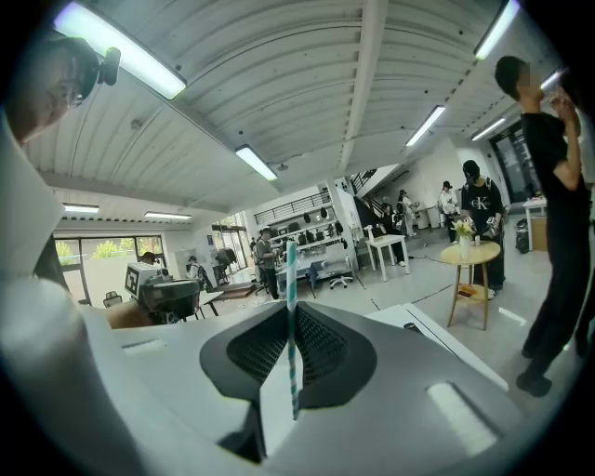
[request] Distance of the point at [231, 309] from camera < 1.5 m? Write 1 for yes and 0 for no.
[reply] 0
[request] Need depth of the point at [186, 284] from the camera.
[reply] 0.21 m.
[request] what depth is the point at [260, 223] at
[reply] 4.80 m.
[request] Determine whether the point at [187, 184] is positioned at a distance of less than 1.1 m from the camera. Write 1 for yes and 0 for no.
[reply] 0
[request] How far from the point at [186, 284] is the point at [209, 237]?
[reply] 5.37 m.
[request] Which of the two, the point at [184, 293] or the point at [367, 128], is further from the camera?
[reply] The point at [367, 128].
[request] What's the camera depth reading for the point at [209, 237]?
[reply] 4.70 m.
